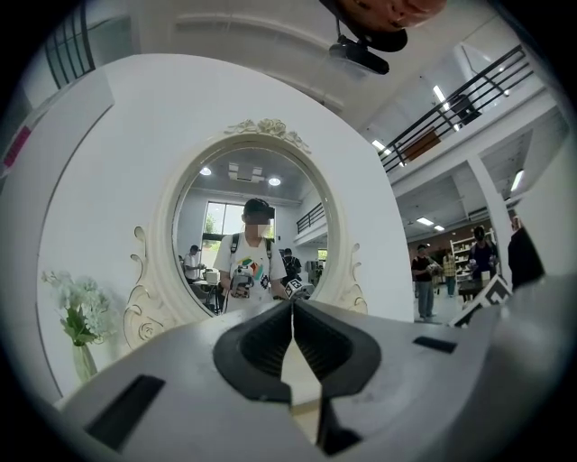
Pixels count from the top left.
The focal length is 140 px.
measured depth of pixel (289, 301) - 0.101 m.
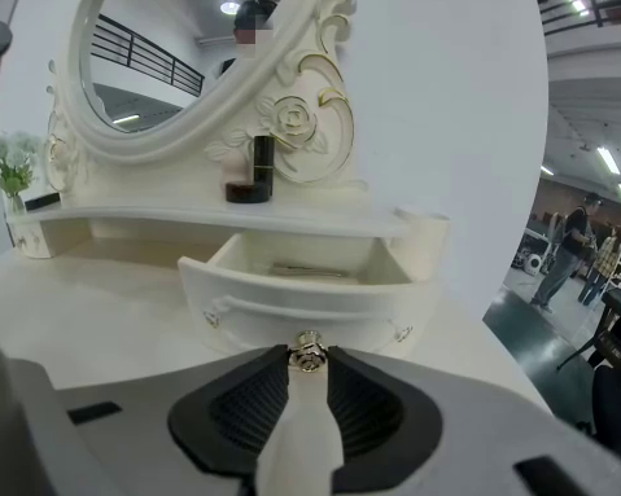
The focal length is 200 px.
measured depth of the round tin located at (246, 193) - 0.193 m.
